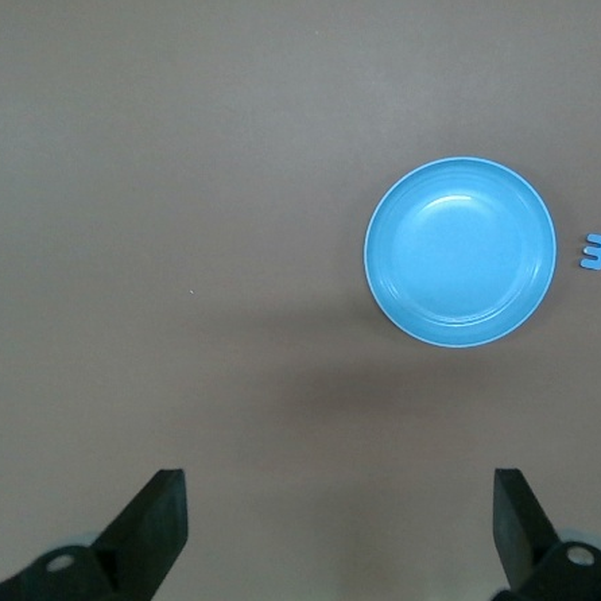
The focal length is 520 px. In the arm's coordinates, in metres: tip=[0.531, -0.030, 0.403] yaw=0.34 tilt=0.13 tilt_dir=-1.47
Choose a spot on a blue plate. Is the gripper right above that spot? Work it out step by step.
Blue plate: at (461, 240)
Where the gripper would land: (375, 265)
Gap right in the picture ≈ 0.091 m
Gap up in the picture ≈ 0.022 m
Picture right, in the arm's axes = (cos(yaw), sin(yaw)) = (cos(0.34), sin(0.34)) = (0.943, 0.333)
Picture up, in the arm's axes = (-sin(yaw), cos(yaw)) = (-0.333, 0.943)
Move = gap right · picture right + gap up · picture up = 0.091 · (0.943, 0.333) + 0.022 · (-0.333, 0.943) = (0.078, 0.051) m
Goal = tip + move = (0.531, -0.030) + (0.078, 0.051) = (0.609, 0.021) m
Distance to move = √(0.078² + 0.051²) = 0.093 m
Lined up (within 0.02 m)? 0.093 ≥ 0.02, so no
